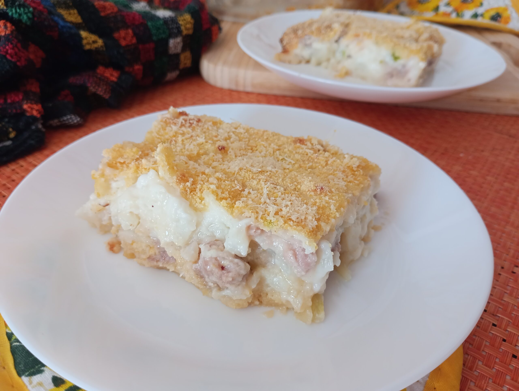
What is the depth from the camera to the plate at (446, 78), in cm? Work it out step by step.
Edge pixels: (236, 37), (504, 71)
Actual span across the line of sight: about 26.9 cm
Apparent span = sqrt((504 - 236)^2 + (71 - 37)^2) = 270 px
Focal length: about 420 px
Depth = focal length * actual span / apparent span = 420 * 26.9 / 270 = 41.8 cm
